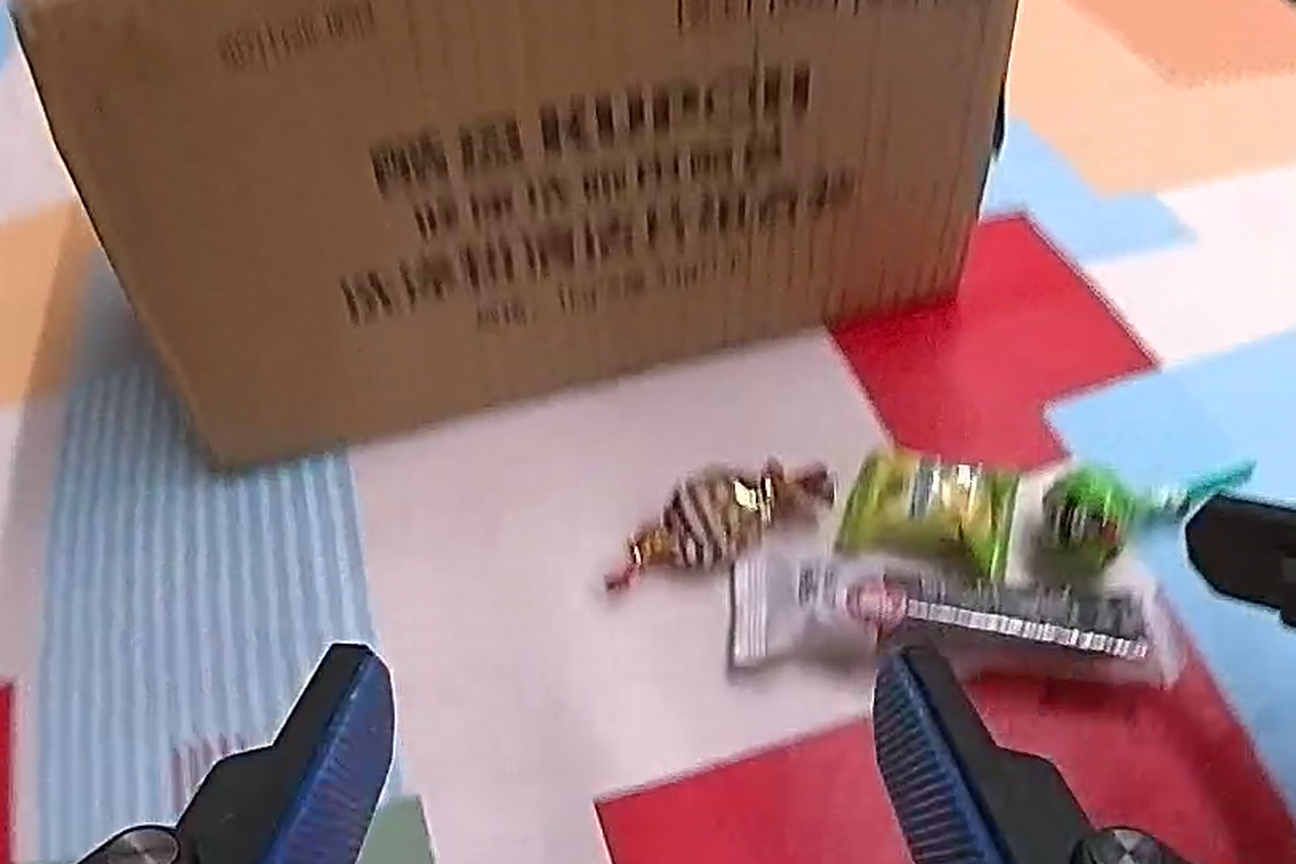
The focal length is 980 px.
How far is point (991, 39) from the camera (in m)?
0.218
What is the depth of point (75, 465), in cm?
26.8
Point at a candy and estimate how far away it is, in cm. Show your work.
Location: (719, 513)
Endpoints: (608, 577), (803, 468)
Size in pixels = √((803 − 608)² + (577 − 468)²) = 223 px
Real size ≈ 5.5 cm
Depth = focal length × real size ÷ size in pixels = 980 × 5.5 ÷ 223 = 24.2 cm
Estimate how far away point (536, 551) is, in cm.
24.1
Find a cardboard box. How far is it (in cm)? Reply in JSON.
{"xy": [550, 66], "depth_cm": 19.5}
